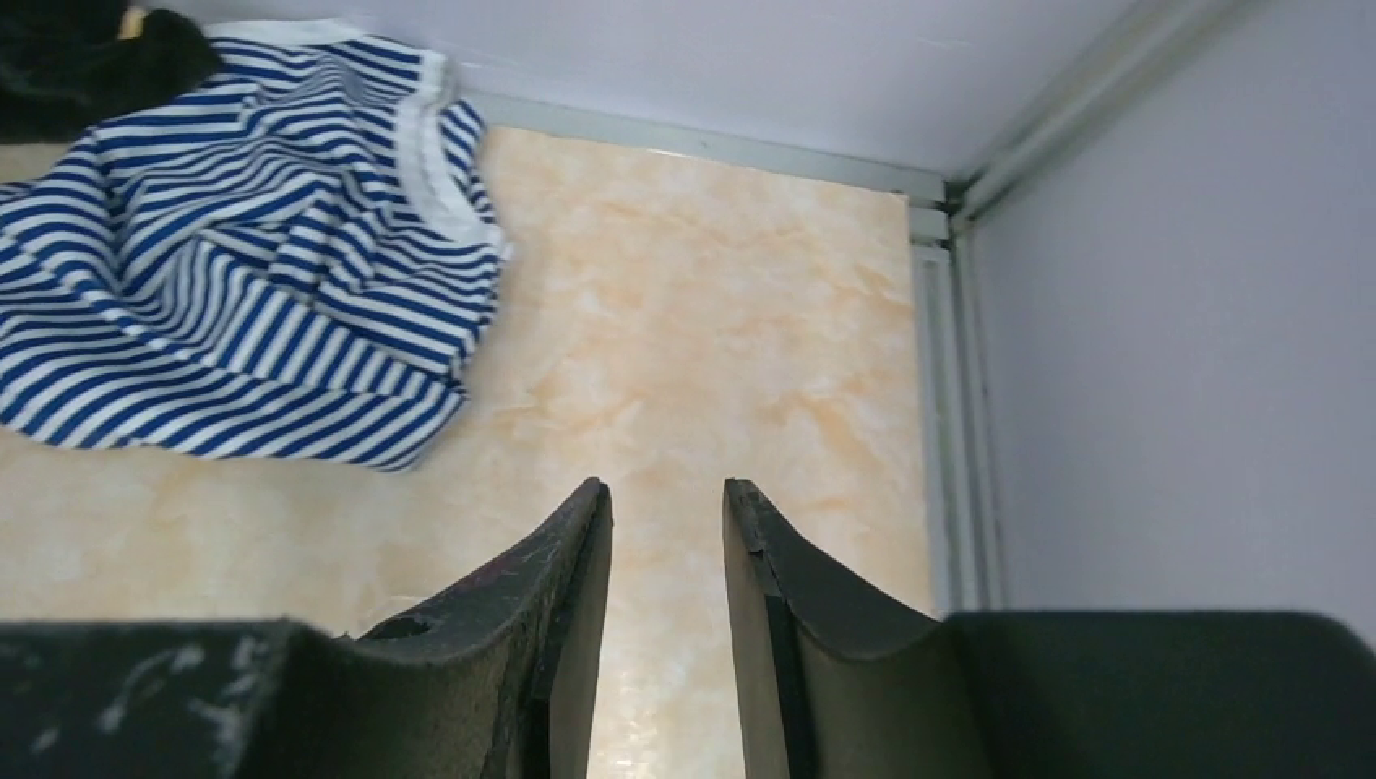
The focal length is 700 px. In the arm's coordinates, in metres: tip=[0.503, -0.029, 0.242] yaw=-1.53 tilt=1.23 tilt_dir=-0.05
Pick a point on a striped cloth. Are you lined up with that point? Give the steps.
Striped cloth: pixel (255, 244)
Going straight down, the gripper lands at: (575, 580)
Gap right in the image: about -0.156 m
Gap up in the image: about 0.140 m
Image right, in the arm's axes = (cos(yaw), sin(yaw)) = (cos(-1.53), sin(-1.53)) = (0.041, -0.999)
Image up, in the arm's axes = (-sin(yaw), cos(yaw)) = (0.999, 0.041)
Move = gap right * image right + gap up * image up = -0.156 * (0.041, -0.999) + 0.140 * (0.999, 0.041) = (0.133, 0.162) m
Goal = tip + move = (0.503, -0.029) + (0.133, 0.162) = (0.636, 0.133) m
Distance to move = sqrt(0.133^2 + 0.162^2) = 0.210 m
Lined up (within 0.02 m)? 0.210 >= 0.02, so no
